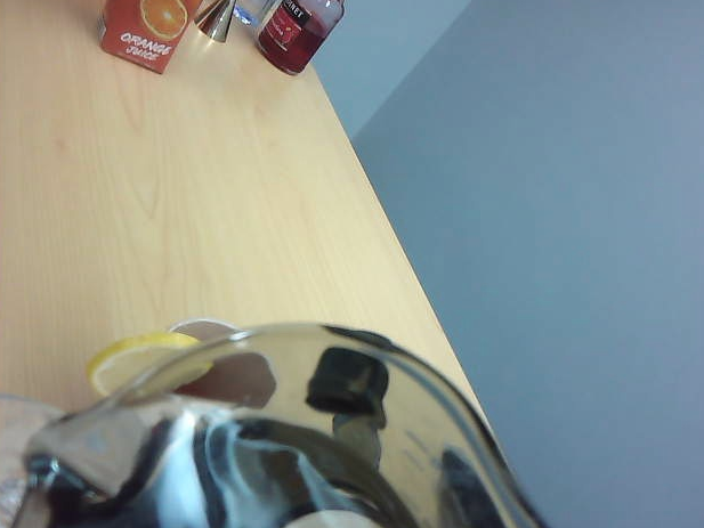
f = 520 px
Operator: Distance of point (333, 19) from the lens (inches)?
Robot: 32.5
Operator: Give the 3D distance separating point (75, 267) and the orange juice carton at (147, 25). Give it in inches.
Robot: 12.2
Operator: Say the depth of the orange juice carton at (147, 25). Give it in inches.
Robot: 21.9
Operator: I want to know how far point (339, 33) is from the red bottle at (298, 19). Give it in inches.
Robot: 52.3
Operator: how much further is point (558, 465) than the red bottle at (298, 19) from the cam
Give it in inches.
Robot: 27.8
